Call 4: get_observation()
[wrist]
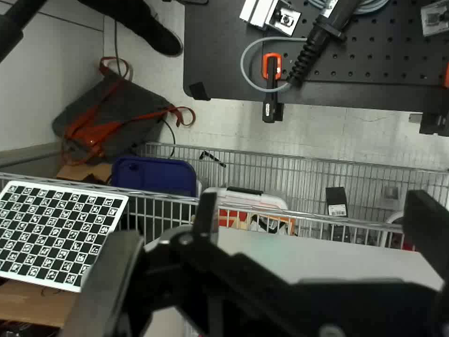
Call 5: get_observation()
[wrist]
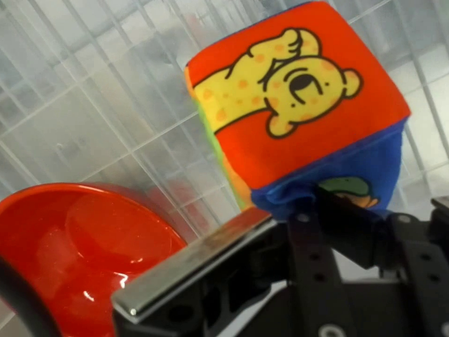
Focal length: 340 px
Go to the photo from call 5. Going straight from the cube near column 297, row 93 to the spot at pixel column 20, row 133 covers 0.23 m.
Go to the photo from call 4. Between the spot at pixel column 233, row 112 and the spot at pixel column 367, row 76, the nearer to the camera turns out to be the spot at pixel column 367, row 76.
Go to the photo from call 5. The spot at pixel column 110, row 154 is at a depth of 0.27 m.
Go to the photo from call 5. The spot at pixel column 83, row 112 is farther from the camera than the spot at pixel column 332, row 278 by 0.17 m.
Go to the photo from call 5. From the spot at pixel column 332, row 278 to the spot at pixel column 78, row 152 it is 0.24 m.
